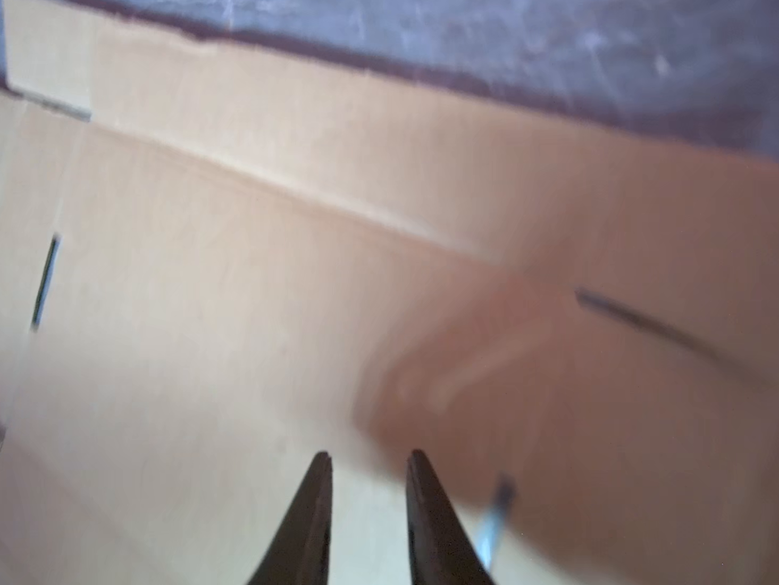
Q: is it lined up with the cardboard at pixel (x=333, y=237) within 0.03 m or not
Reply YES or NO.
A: NO
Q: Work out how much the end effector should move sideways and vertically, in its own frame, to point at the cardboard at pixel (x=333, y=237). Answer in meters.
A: You'd move 0.008 m left and 0.044 m up.
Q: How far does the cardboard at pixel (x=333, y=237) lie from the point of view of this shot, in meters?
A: Its depth is about 0.116 m.
